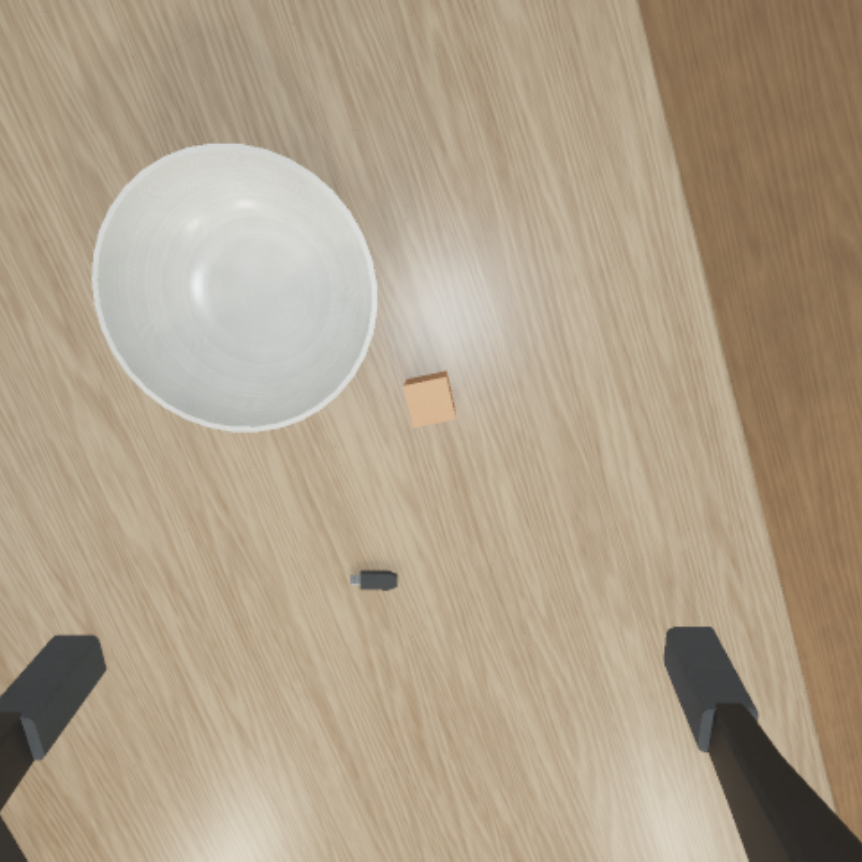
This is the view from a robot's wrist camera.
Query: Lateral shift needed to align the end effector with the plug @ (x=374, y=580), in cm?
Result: 4.8 cm to the left.
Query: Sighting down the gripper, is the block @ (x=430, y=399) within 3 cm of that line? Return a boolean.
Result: False
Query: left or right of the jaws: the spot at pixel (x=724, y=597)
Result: Right.
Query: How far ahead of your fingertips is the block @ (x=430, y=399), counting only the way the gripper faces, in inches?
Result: 11.5 in.
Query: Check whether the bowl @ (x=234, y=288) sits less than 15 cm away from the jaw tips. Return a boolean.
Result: False
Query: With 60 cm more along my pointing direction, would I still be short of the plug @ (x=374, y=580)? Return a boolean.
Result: False
